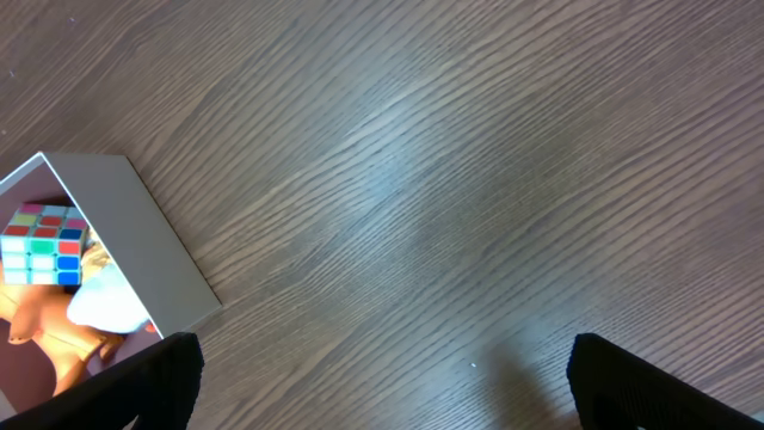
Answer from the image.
- sideways offset the orange toy vs gripper
Answer in a sentence.
- For the fingers to line up with the orange toy, the hand should shift 329 mm to the left.
- Does the TCP fall short of the orange toy after 100 mm along its heading? True or false?
- true
